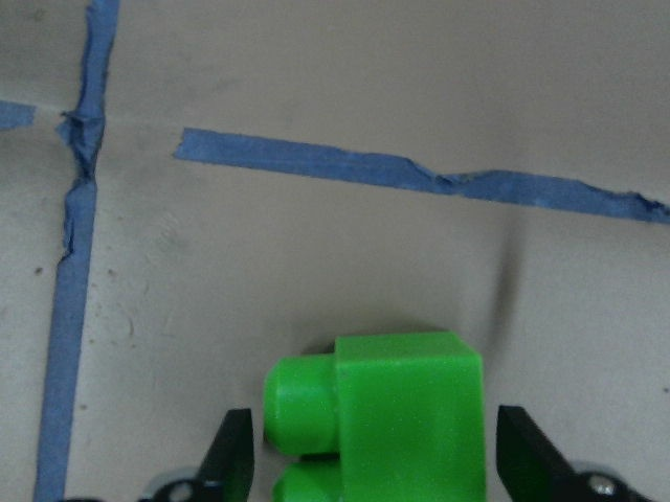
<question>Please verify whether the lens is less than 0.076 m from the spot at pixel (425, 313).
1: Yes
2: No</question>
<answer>2</answer>
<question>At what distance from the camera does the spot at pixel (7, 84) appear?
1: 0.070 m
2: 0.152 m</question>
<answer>2</answer>
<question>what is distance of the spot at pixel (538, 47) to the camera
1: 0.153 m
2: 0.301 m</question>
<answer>1</answer>
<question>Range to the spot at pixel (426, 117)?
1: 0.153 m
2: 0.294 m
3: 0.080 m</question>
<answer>1</answer>
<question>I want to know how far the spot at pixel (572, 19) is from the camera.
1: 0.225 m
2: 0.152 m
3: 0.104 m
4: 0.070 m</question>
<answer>2</answer>
